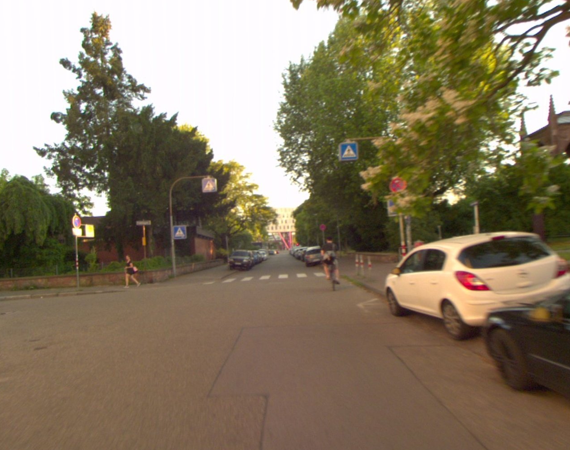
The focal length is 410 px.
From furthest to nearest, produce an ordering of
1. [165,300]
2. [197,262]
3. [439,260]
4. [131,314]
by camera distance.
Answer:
[197,262] → [165,300] → [131,314] → [439,260]

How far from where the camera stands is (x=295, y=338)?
7422 millimetres

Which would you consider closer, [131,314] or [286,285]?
[131,314]

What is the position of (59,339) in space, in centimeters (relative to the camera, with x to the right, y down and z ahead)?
(-505, 254, 856)

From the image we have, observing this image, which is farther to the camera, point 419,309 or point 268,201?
point 268,201

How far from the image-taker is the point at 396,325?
8504 millimetres

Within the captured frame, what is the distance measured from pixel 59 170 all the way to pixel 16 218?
936 centimetres

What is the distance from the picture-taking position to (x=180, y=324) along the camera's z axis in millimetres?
9300

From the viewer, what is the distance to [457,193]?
3374cm

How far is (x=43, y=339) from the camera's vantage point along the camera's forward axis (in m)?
8.82

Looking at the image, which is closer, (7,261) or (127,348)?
(127,348)

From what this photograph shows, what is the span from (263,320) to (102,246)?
21857mm

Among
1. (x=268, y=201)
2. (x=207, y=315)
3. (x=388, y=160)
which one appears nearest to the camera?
(x=388, y=160)

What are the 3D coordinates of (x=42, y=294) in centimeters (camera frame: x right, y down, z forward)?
(-1186, 336, 1887)

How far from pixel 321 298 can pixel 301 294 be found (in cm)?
128

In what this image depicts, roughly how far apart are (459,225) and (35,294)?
25.3m

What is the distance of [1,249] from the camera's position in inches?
807

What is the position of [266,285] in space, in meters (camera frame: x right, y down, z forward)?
(-0.90, 2.75, 18.20)

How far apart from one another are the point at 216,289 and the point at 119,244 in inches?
564

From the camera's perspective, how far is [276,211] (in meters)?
54.9

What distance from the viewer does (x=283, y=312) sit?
1045 cm

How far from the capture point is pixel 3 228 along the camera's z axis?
1948 centimetres

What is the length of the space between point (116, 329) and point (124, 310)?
11.4 feet
